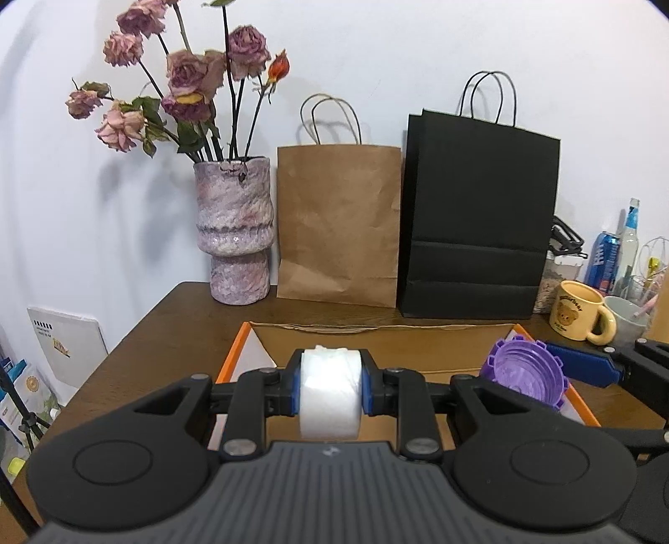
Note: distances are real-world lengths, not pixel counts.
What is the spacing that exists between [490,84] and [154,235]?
2.482 ft

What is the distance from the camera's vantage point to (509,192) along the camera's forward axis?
0.424 meters

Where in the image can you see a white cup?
(627, 320)

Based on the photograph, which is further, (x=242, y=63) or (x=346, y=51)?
(x=346, y=51)

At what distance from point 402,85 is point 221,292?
0.485 meters

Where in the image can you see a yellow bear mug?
[579, 310]

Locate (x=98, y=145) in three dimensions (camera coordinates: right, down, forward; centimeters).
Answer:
(-54.1, -30.9, 52.0)

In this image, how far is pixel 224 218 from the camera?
0.448 metres

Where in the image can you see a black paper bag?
(477, 218)

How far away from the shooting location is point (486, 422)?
6.4cm

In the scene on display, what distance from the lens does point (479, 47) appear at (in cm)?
42.0

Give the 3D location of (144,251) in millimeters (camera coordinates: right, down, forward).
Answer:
(-429, -63, 618)

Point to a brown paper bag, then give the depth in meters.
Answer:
(339, 226), 0.509 meters

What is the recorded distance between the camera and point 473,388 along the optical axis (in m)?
0.086

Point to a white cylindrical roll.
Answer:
(330, 393)

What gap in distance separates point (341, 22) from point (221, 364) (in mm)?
598

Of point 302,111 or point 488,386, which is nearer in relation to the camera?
point 488,386

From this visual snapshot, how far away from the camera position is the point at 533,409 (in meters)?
0.067

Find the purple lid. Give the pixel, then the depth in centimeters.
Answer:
(523, 377), 14.8 centimeters

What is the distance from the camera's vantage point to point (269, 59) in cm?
31.3

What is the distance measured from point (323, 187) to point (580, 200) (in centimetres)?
57.4

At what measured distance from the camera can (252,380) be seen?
0.306 ft

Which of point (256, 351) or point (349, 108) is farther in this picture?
point (349, 108)
